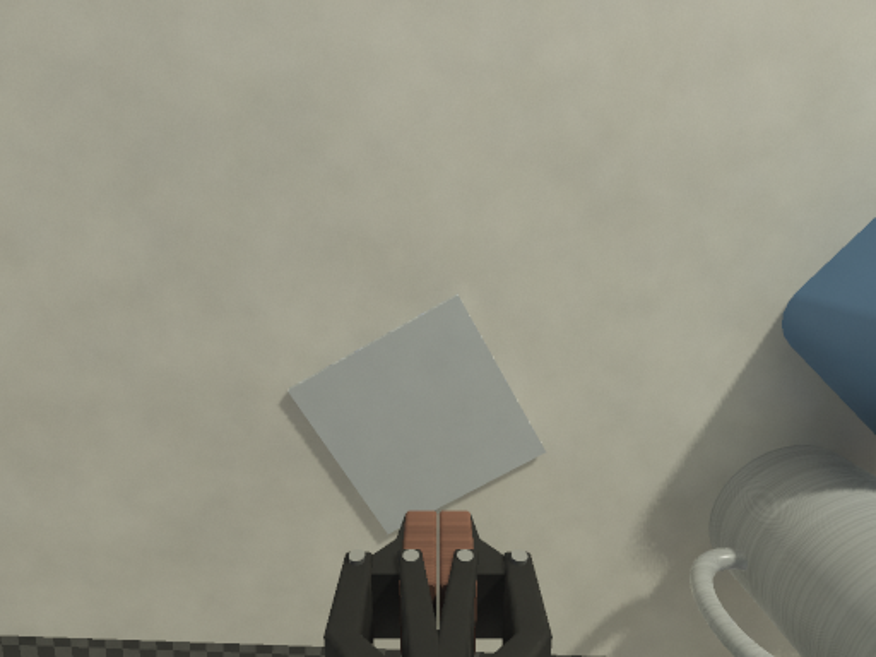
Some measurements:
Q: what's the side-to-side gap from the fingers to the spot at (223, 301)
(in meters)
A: Left: 0.101 m
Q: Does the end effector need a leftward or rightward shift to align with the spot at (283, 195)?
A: Left
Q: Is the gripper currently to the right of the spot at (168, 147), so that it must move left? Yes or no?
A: Yes
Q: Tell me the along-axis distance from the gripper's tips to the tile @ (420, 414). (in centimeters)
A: 8.7 cm
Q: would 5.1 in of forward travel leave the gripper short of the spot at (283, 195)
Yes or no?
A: No
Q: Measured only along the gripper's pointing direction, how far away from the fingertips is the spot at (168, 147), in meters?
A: 0.092 m
